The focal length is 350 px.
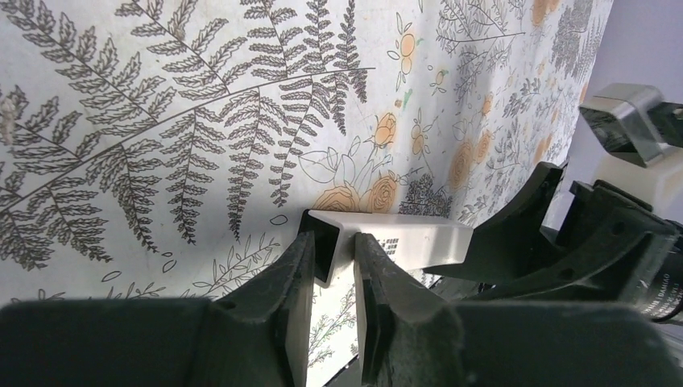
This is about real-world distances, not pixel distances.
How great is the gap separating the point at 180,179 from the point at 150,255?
26 millimetres

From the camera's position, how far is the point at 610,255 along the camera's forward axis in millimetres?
171

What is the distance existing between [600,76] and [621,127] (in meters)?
0.530

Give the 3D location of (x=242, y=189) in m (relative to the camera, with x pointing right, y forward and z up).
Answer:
(-0.037, 0.128, 0.003)

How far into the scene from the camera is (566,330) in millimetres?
32

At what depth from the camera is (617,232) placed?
17.7 cm

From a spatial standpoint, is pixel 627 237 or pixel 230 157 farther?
pixel 627 237

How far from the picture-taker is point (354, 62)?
152mm

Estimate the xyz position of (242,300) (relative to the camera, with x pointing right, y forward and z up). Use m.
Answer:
(-0.022, 0.075, -0.022)

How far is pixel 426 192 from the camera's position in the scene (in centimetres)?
24.5

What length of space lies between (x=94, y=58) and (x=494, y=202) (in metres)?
0.379

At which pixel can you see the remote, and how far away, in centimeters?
(407, 239), 18.6 centimeters

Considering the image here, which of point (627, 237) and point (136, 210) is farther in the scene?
point (627, 237)

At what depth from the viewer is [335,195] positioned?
0.557 ft

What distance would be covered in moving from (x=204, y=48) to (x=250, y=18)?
19mm

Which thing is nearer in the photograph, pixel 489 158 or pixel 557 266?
pixel 557 266

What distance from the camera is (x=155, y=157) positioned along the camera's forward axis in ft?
0.334

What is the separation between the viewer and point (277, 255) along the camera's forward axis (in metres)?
0.152
